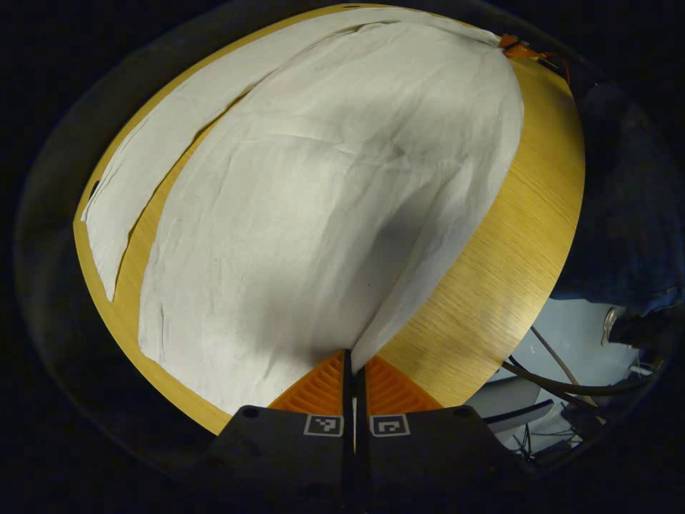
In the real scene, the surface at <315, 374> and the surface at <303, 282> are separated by 0.06 meters, point to point.
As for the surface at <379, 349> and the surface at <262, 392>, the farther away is the surface at <262, 392>.
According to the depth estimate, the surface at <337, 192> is 0.14 meters from the camera.
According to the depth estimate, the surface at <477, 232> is 0.12 meters from the camera.
